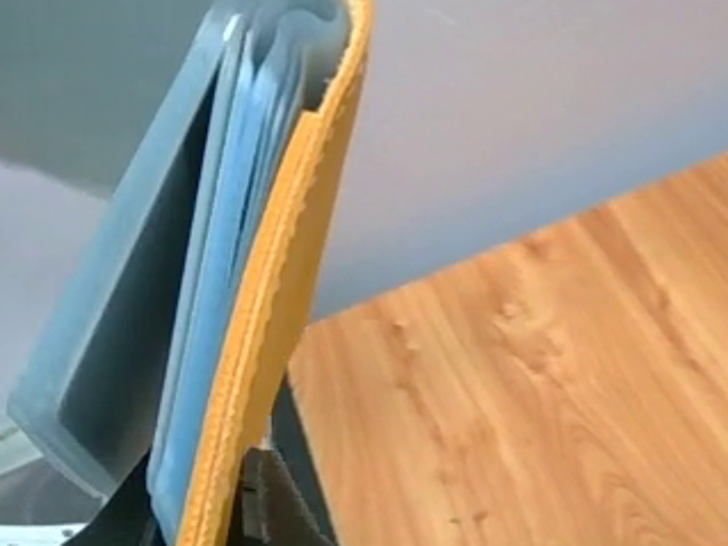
Give me the depth of pixel <653, 446>. [centimetres] -> 60.3 cm
Checking: how far is pixel <512, 1> from pixel <704, 343>? [centimetres] -> 25.7 cm
Is pixel <662, 172> nearer to the point the photo was taken from than pixel <512, 1>? Answer yes or no. -> no
depth from camera for pixel <475, 421>
[centimetres] -> 65.1 cm
What distance is pixel <665, 138> from the camera at? [centimetres] -> 78.6 cm
